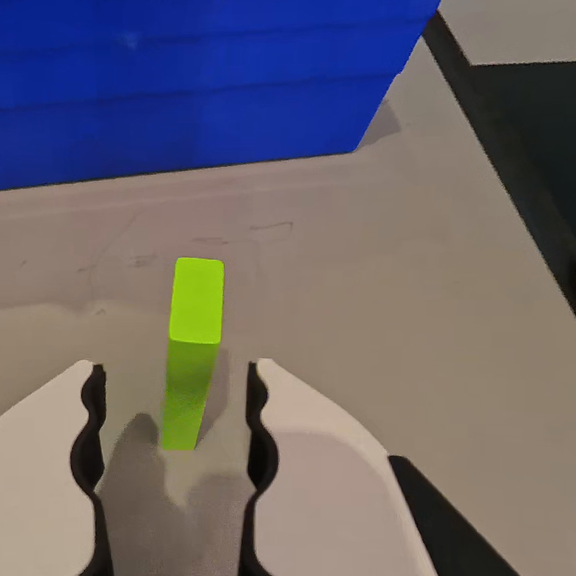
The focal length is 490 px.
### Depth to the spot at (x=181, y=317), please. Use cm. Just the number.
13.6

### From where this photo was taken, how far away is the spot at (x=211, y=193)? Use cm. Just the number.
29.8

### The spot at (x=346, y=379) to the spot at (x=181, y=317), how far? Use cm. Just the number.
12.5

